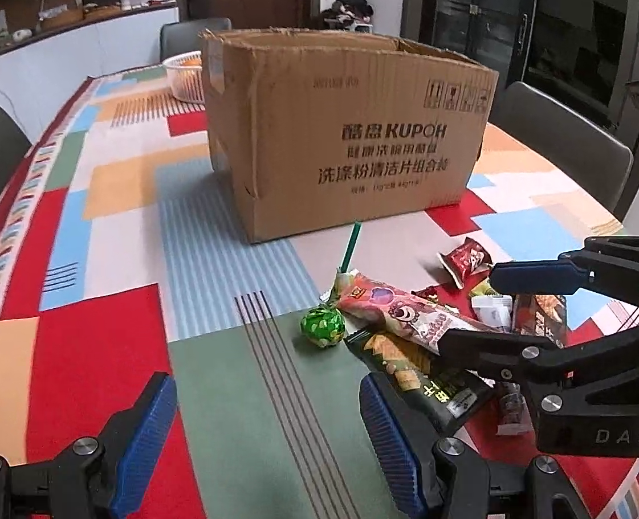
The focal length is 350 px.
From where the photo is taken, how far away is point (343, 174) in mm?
263

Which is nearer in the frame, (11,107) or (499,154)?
(499,154)

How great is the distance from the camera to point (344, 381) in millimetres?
193

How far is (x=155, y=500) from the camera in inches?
4.95

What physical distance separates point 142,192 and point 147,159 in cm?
8.6

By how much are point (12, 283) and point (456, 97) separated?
0.406 meters

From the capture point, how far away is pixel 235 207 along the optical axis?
12.34 inches

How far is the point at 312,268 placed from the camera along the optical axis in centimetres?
26.2

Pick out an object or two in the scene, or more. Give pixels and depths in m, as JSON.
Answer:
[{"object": "green foil lollipop", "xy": [322, 326], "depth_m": 0.197}, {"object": "pink Lotso lollipop packet", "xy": [402, 310], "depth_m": 0.212}, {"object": "open cardboard box", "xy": [340, 129], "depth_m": 0.234}, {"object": "white basket", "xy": [183, 78], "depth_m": 0.527}]

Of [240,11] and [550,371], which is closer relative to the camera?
[550,371]

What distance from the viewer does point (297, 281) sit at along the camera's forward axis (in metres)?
0.250

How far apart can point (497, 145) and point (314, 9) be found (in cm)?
215.7

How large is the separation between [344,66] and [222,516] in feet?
0.864

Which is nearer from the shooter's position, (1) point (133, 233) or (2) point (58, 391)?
(2) point (58, 391)

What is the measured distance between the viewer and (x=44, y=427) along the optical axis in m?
0.137

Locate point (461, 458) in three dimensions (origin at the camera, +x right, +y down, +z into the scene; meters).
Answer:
(0.037, 0.047, 0.071)

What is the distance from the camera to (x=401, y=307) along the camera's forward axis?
0.215m

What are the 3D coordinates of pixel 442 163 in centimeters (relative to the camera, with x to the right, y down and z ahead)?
(11.5, -8.8, 30.2)
